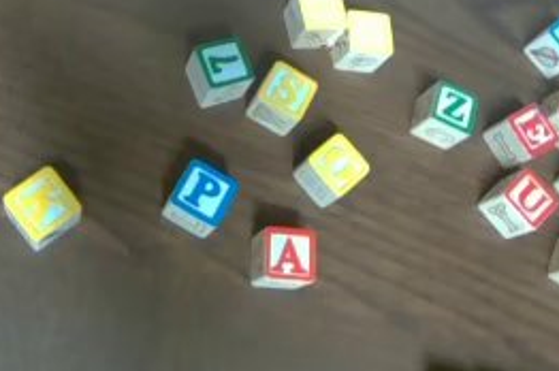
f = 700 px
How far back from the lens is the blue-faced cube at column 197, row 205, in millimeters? 382 mm
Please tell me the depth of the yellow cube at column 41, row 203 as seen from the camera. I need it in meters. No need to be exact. 0.36 m
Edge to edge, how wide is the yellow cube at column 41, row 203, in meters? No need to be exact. 0.03 m
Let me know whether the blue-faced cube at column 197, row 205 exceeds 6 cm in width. no
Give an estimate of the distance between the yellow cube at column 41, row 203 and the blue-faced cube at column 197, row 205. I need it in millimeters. 83 mm
